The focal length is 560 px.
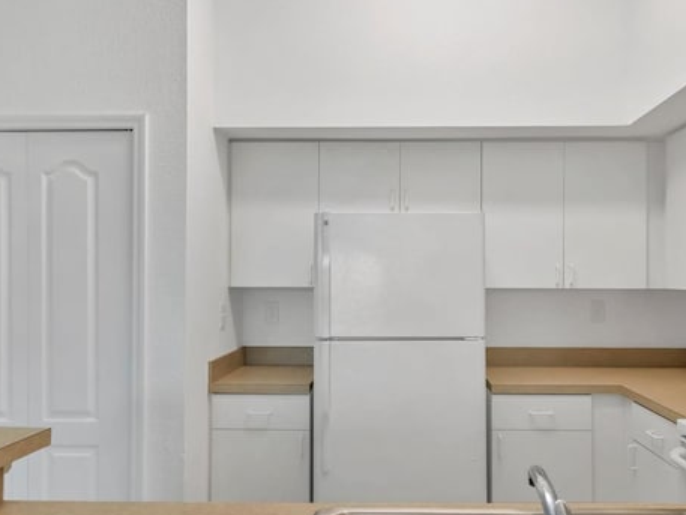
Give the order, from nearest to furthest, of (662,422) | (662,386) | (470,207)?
1. (662,422)
2. (662,386)
3. (470,207)

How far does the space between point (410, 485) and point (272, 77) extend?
2077mm

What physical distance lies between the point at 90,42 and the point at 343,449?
2.06 metres

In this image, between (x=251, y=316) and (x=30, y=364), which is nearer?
(x=30, y=364)

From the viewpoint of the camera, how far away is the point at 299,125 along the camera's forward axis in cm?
282

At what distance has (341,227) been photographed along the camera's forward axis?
8.29 ft

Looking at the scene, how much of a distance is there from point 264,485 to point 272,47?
84.2 inches

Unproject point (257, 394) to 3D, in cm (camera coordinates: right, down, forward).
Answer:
(-40, 65, 264)

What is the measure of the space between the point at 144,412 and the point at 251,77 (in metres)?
1.67

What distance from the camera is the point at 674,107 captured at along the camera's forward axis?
2325mm

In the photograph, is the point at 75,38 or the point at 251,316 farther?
the point at 251,316

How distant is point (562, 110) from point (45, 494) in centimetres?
293

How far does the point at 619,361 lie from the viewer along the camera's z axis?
9.94 feet

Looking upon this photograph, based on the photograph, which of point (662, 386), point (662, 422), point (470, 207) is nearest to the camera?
point (662, 422)

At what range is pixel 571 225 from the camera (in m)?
2.86

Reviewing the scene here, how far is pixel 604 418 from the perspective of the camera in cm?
249

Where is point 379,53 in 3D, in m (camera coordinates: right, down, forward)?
(0.19, -1.02, 2.83)

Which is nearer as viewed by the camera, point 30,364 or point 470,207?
point 30,364

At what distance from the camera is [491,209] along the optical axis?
2906 millimetres

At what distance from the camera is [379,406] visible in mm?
2469

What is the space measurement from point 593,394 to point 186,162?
2.10 metres

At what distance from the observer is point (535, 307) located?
3.13m

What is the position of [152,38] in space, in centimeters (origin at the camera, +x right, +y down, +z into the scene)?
(-80, -92, 246)
